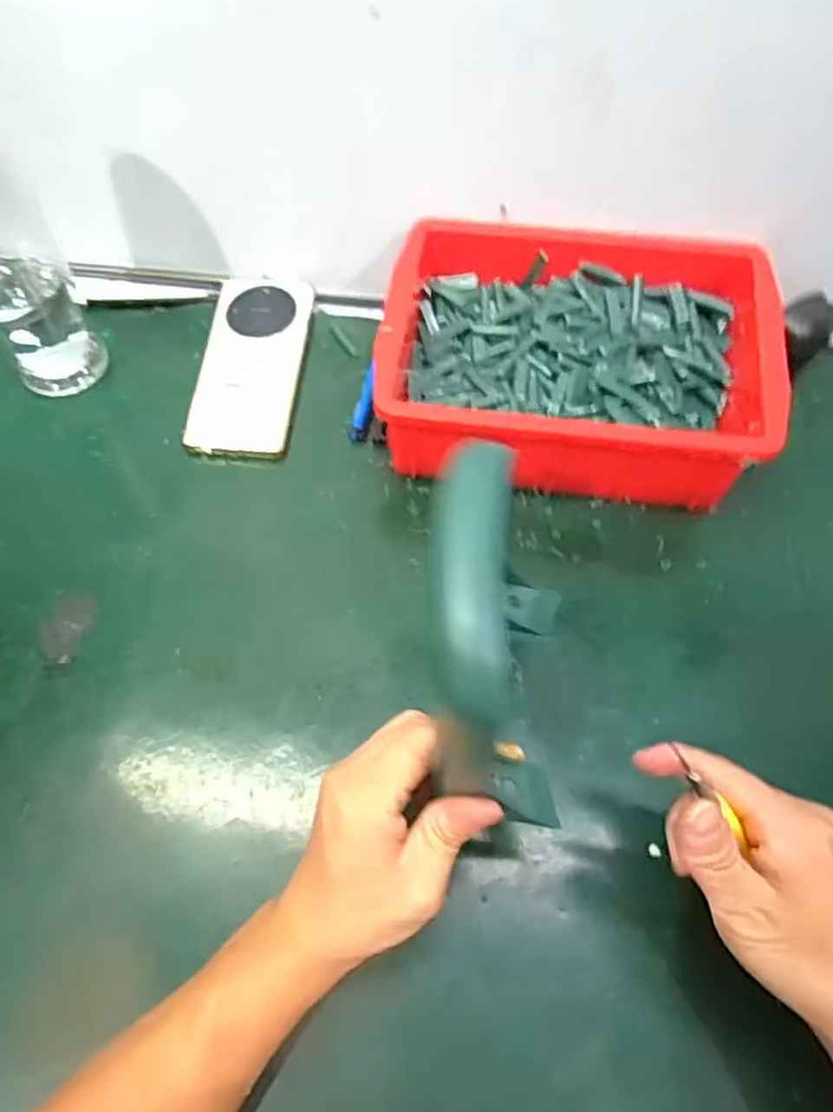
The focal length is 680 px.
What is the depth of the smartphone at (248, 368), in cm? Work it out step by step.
Edge pixels: (267, 278), (232, 457)
Actual size parallel to the image plane ≈ 14.1 cm
Size in pixels = √((267 - 232)² + (457 - 278)²) = 182 px
Distance = focal length × actual size / size in pixels = 680 × 14.1 / 182 = 52.7 cm
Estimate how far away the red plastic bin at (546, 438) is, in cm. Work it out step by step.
Edge pixels: (372, 350), (791, 381)
Actual size parallel to the image plane ≈ 29.4 cm
Size in pixels = √((791 - 372)² + (381 - 350)²) = 420 px
Distance = focal length × actual size / size in pixels = 680 × 29.4 / 420 = 47.6 cm
